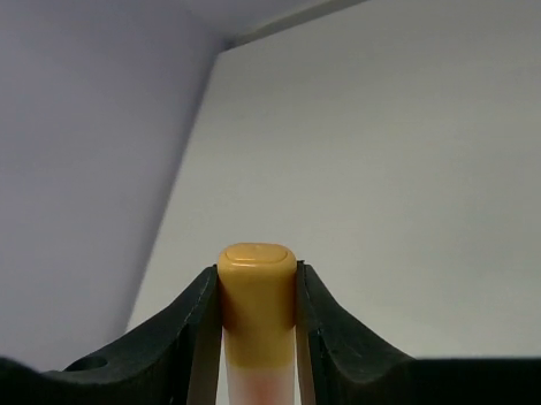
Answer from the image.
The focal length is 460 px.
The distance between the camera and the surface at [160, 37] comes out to 28 inches.
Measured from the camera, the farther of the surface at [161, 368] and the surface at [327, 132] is the surface at [327, 132].
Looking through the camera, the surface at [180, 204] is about 27 inches away.
